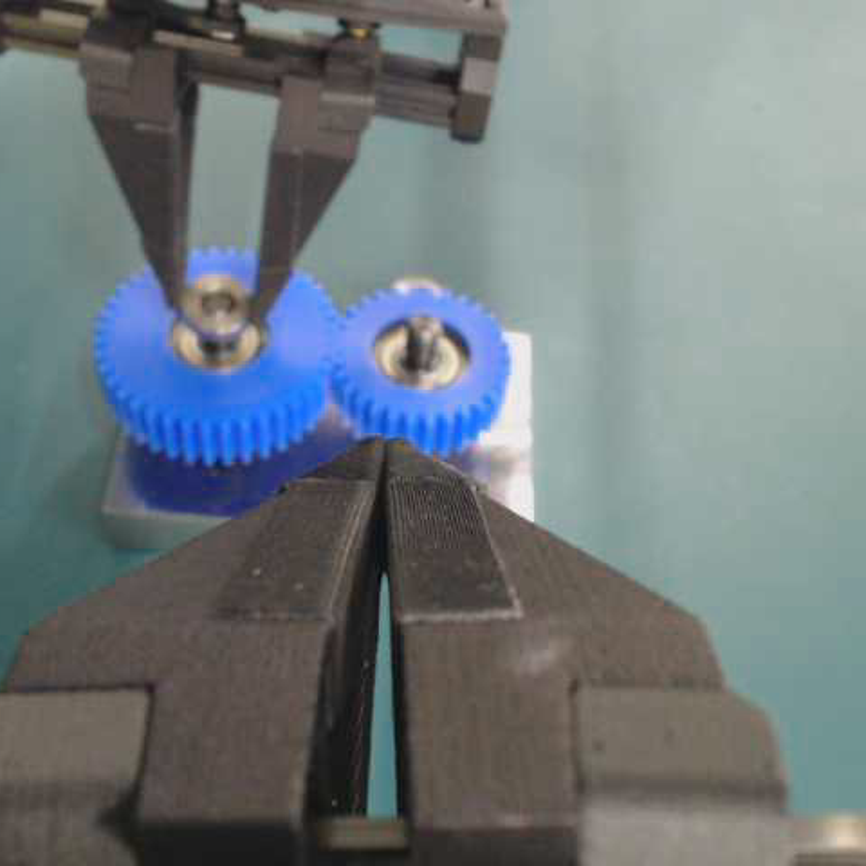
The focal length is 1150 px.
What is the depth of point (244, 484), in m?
0.412
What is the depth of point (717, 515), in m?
0.443
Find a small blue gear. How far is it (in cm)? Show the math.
Position in the image: (199, 415)
Edges: (96, 367), (328, 369)
Apparent size = √((328 - 96)² + (369 - 367)²) = 232 px
Real size ≈ 7.7 cm
Depth = focal length · real size / apparent size = 1150 · 7.7 / 232 = 38.2 cm
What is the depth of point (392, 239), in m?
0.523
